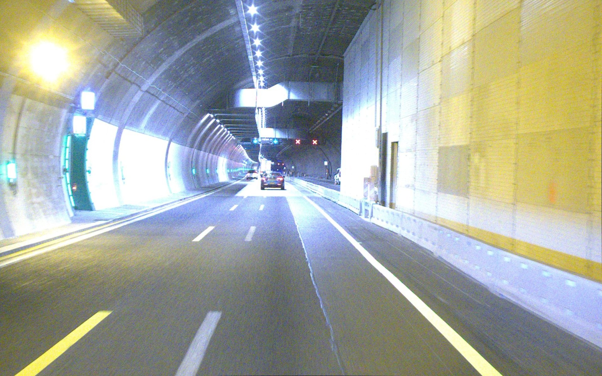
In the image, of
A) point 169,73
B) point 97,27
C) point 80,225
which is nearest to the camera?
point 97,27

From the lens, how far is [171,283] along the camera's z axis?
1454 cm

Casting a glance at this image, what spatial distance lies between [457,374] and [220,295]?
5444 mm

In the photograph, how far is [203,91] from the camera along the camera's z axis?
56.1 m

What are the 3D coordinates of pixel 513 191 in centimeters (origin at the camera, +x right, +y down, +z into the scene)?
(340, 12, 1705)

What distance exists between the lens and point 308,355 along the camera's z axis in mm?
8917

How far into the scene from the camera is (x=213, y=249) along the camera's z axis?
67.3 ft

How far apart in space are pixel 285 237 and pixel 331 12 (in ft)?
70.9

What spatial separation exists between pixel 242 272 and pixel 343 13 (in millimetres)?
29437

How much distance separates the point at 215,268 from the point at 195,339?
705cm

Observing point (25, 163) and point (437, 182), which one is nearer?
point (25, 163)

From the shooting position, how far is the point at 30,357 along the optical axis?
865 cm

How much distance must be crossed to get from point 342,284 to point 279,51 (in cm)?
4335

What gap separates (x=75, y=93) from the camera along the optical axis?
27340 millimetres

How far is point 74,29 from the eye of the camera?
920 inches

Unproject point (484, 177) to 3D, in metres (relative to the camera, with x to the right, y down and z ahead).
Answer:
(3.39, -0.12, 19.62)

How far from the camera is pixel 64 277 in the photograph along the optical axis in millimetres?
15114

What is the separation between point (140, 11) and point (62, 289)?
13806 millimetres

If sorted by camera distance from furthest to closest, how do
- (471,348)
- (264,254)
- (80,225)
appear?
1. (80,225)
2. (264,254)
3. (471,348)

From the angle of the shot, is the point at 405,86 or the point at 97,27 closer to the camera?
the point at 97,27

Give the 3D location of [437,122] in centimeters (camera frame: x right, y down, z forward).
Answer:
(338, -150, 2628)

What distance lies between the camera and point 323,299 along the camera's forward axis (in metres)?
12.9

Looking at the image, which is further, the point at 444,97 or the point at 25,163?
the point at 444,97
